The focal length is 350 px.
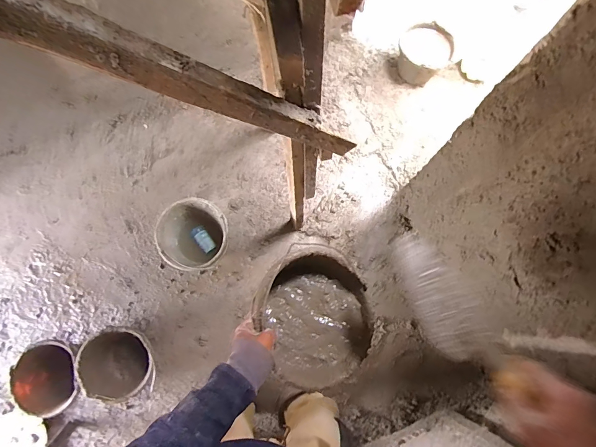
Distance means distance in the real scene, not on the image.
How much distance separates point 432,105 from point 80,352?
1.62 metres

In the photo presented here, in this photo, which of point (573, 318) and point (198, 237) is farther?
point (198, 237)

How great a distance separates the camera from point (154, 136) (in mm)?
1489

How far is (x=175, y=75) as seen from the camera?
1.605ft

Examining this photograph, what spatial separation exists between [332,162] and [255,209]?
0.38m

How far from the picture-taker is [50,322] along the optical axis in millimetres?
1253

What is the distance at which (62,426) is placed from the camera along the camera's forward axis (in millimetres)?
1128

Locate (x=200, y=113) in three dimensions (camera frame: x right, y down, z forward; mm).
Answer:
(-422, -473, 1532)

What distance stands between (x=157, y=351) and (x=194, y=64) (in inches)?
42.27

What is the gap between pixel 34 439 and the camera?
1.13 m

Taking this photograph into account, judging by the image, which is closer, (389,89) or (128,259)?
(128,259)

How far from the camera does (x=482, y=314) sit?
3.728 feet

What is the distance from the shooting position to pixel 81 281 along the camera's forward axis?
1303 mm

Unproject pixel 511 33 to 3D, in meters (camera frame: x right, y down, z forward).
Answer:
(0.903, -0.802, 1.504)

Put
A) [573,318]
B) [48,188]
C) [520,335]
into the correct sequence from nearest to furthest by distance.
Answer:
[573,318] < [520,335] < [48,188]

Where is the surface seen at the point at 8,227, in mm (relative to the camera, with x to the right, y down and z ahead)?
(-1116, 16, 1347)

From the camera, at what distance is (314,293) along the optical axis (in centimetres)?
68.0

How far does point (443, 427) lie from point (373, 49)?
1.53 metres

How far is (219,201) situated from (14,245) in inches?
29.68

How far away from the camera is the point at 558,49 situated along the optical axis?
62.9cm

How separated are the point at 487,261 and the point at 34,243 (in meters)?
1.58

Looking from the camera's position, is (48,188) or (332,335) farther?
(48,188)

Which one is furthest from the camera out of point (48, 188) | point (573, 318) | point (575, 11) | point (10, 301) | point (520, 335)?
point (48, 188)
